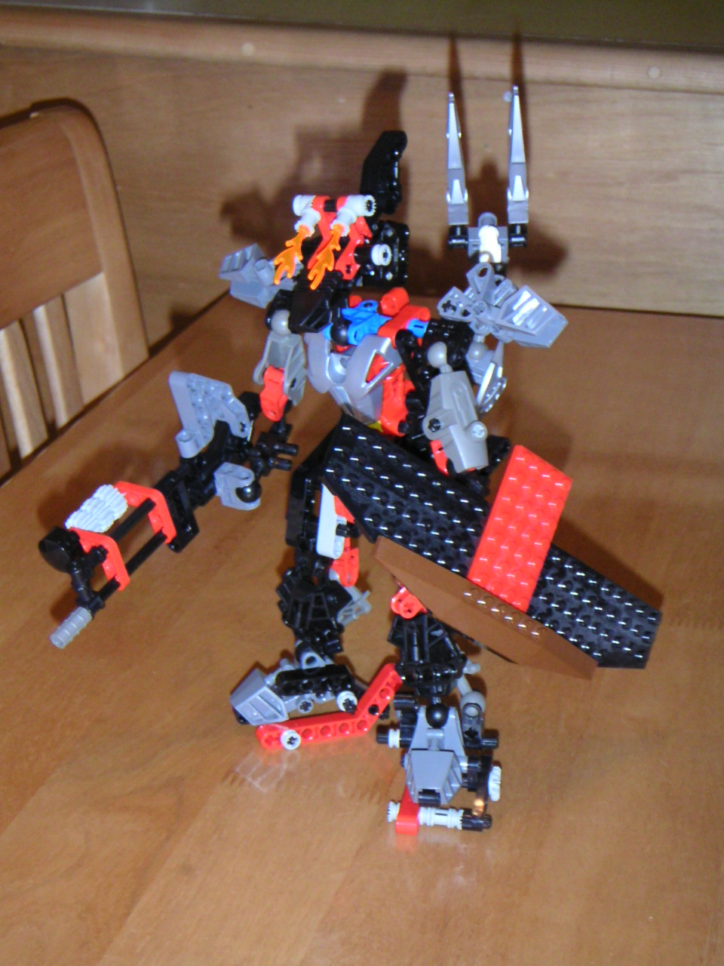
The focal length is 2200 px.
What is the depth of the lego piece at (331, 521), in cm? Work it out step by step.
Opposite edges: (327, 487), (320, 555)
Actual size ≈ 2.7 cm
Size in pixels = √((327 − 320)² + (555 − 487)²) = 68 px
Distance from the camera = focal length × actual size ÷ size in pixels = 2200 × 2.7 ÷ 68 = 87.4 cm
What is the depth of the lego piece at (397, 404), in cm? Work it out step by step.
Opposite edges: (402, 364), (395, 436)
Actual size ≈ 2.8 cm
Size in pixels = √((402 − 395)² + (436 − 364)²) = 72 px
Distance from the camera = focal length × actual size ÷ size in pixels = 2200 × 2.8 ÷ 72 = 85.6 cm
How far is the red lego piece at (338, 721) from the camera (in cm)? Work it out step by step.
Opposite edges: (264, 748), (401, 681)
Actual size ≈ 6.2 cm
Size in pixels = √((401 − 264)² + (748 − 681)²) = 153 px
Distance from the camera = focal length × actual size ÷ size in pixels = 2200 × 6.2 ÷ 153 = 89.2 cm
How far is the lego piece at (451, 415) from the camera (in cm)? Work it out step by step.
Opposite edges: (431, 345), (474, 470)
Actual size ≈ 5.0 cm
Size in pixels = √((474 − 431)² + (470 − 345)²) = 132 px
Distance from the camera = focal length × actual size ÷ size in pixels = 2200 × 5.0 ÷ 132 = 83.3 cm
